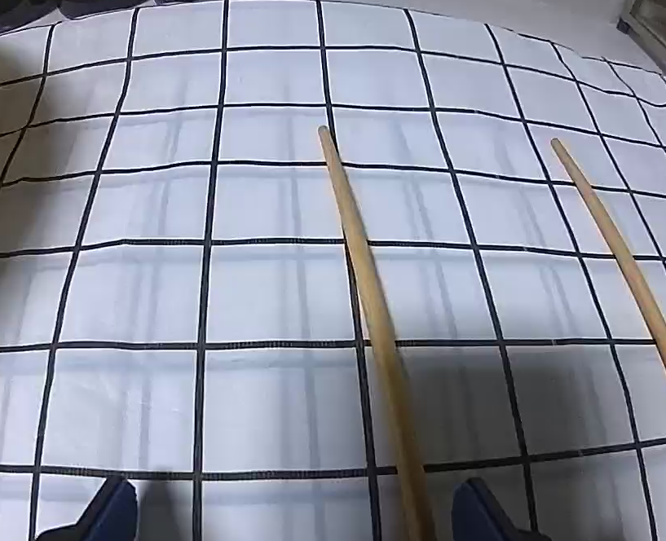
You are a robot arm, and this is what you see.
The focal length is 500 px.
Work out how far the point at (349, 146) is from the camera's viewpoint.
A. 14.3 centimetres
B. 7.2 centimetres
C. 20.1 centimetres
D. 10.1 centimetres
C
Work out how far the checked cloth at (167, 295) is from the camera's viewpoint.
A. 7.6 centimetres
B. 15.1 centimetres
B
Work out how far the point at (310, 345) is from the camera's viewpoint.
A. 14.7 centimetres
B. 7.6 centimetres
A
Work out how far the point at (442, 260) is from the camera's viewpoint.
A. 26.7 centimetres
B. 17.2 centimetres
B
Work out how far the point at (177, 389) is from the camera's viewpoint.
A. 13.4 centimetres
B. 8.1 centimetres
A
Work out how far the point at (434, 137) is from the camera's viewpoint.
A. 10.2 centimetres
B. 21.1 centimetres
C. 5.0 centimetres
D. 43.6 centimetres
B
